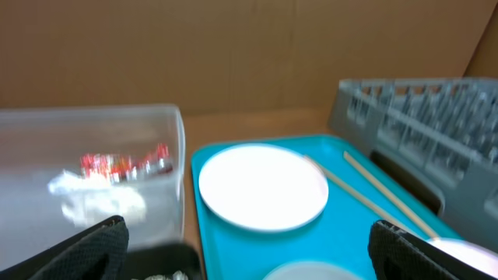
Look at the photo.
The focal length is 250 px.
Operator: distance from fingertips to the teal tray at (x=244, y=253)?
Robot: About 0.211 m.
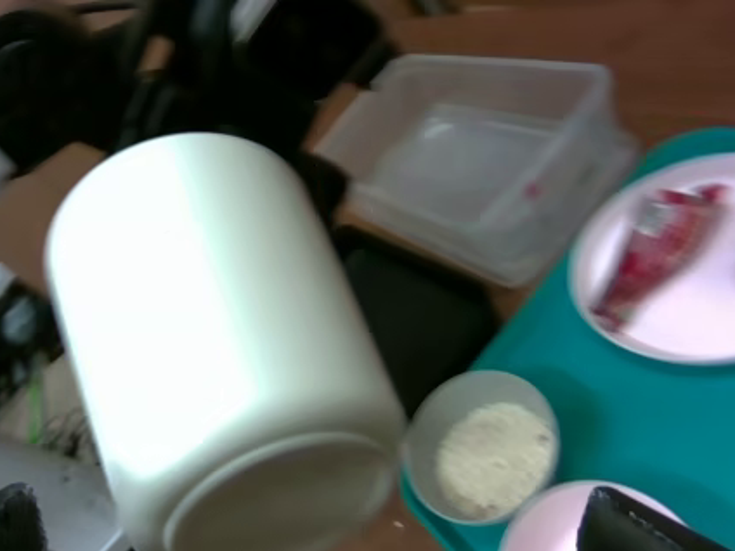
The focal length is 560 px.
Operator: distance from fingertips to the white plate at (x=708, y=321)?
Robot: About 0.422 m.
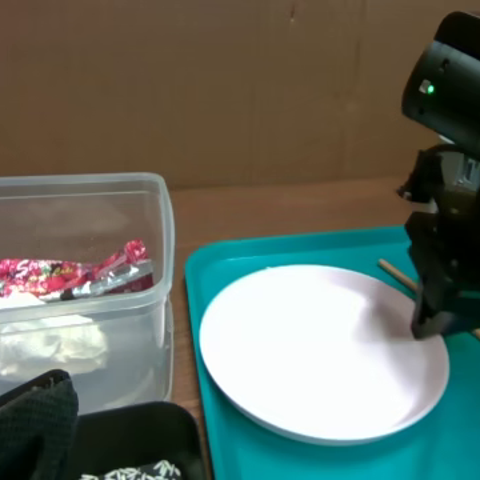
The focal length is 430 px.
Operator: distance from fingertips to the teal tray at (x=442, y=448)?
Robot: About 0.228 m.
